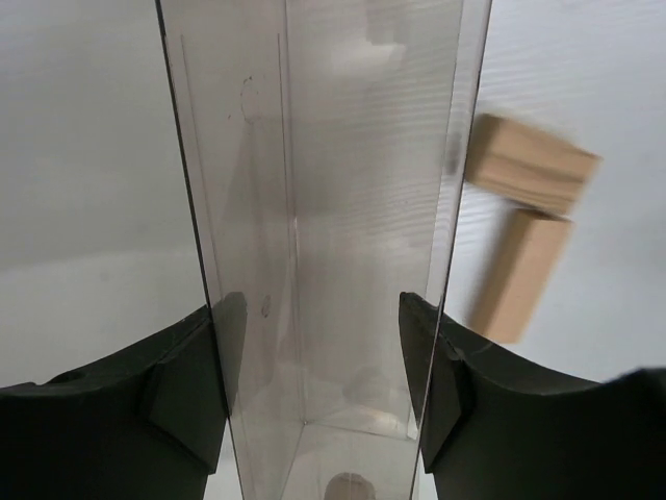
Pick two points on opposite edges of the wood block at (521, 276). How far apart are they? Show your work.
Real size ≈ 3.0 cm
Opposite edges: (492, 265), (545, 286)
Apparent size = √((545 − 492)² + (286 − 265)²) = 57 px
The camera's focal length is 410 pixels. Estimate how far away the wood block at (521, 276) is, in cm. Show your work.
Depth = focal length × real size ÷ apparent size = 410 × 3.0 ÷ 57 = 21.6 cm
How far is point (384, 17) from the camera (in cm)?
14.3
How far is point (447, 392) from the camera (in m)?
0.088
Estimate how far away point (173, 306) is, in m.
0.180
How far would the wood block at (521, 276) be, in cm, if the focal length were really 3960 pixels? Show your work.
Depth = focal length × real size ÷ apparent size = 3960 × 3.0 ÷ 57 = 208.4 cm
